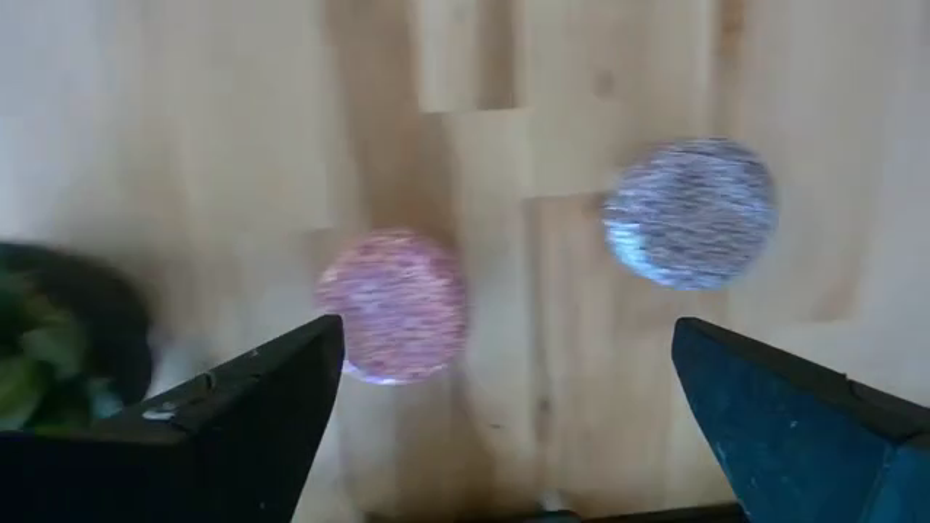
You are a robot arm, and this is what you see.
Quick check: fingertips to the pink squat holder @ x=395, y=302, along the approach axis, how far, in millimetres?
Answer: 72
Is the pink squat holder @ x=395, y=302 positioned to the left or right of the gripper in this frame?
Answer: left
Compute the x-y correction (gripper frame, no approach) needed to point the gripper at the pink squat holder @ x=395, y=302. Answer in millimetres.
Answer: left 39, down 22
